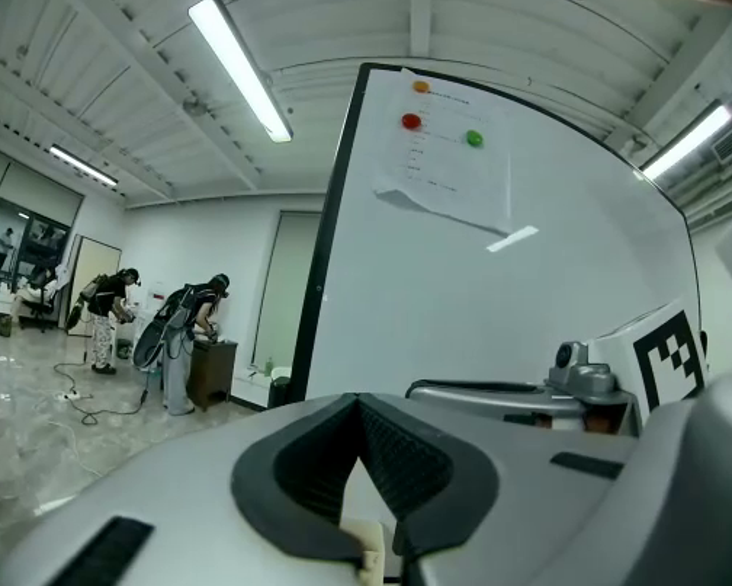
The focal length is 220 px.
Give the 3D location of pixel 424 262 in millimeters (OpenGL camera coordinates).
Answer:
(70, 36, -255)

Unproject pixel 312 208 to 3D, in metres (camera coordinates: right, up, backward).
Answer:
(-0.706, 1.136, -2.776)

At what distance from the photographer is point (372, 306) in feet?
0.81

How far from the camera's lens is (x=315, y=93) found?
4.430 ft

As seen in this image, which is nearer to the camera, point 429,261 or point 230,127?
point 429,261

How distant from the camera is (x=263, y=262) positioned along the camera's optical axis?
270.8cm

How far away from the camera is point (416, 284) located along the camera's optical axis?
9.90 inches

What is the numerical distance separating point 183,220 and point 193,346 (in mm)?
2308

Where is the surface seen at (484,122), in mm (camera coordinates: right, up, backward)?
(204, 287, -292)

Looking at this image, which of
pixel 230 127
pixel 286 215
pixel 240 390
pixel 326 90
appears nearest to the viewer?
pixel 326 90

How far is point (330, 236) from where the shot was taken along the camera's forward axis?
0.26 metres

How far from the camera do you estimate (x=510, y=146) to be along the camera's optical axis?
287 millimetres

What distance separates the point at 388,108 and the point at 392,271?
10.80 inches

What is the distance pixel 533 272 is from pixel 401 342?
0.668 ft

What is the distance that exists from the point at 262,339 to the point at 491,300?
2.83 metres

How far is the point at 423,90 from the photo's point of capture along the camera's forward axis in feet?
0.98

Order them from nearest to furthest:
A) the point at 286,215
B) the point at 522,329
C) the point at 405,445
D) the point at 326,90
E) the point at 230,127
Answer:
the point at 405,445 → the point at 522,329 → the point at 326,90 → the point at 230,127 → the point at 286,215

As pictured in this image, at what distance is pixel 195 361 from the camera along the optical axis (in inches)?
78.19

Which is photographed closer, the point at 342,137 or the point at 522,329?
the point at 522,329

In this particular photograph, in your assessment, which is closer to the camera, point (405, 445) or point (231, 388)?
point (405, 445)

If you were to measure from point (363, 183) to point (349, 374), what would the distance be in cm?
23.6

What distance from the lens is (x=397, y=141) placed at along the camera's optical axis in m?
0.28

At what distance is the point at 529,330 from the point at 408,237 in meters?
0.20
